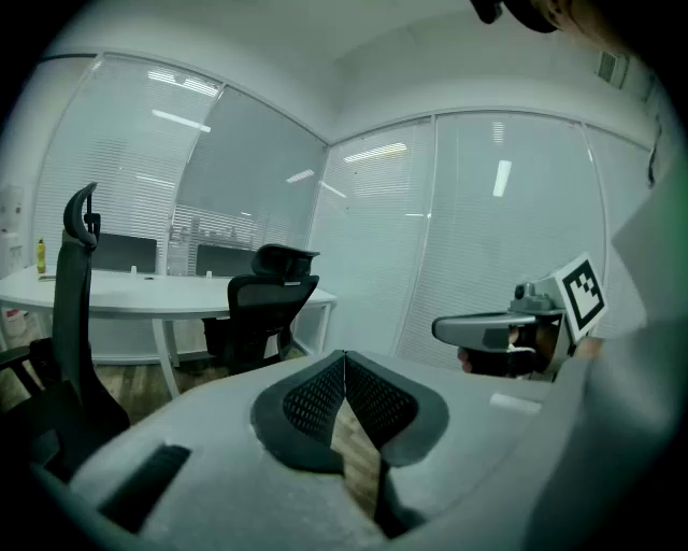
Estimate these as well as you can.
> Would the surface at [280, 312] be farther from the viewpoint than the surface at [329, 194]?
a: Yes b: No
b
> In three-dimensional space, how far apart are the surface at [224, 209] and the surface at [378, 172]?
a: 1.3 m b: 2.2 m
a
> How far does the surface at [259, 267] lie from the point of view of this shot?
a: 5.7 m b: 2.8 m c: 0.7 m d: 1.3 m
c
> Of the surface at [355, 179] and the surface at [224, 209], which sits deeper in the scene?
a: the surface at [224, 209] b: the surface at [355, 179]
b
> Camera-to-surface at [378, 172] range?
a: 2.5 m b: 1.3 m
b
